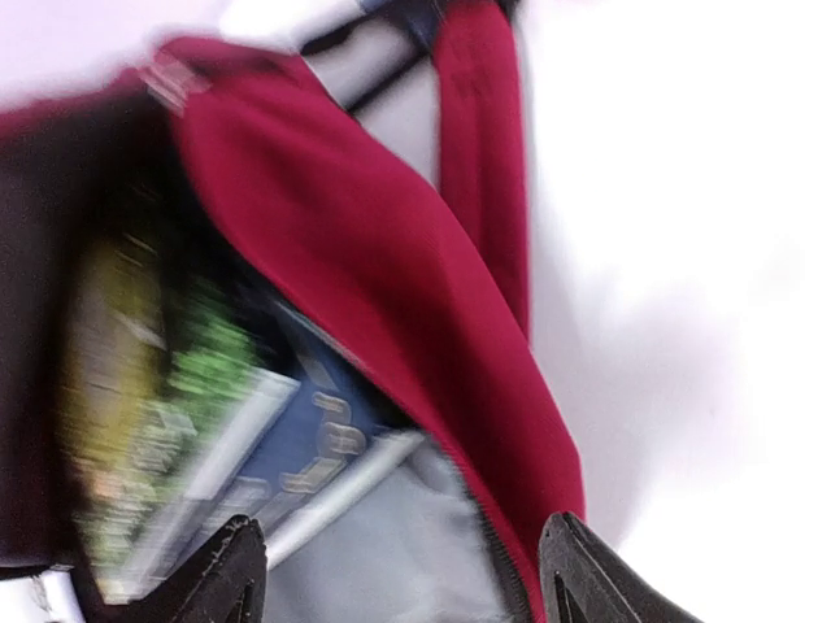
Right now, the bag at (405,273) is 7 centimetres from the gripper tips.
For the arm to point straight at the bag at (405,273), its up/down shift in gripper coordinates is 4 centimetres up.
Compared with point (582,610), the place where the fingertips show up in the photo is higher.
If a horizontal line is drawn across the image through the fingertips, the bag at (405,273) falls above it.
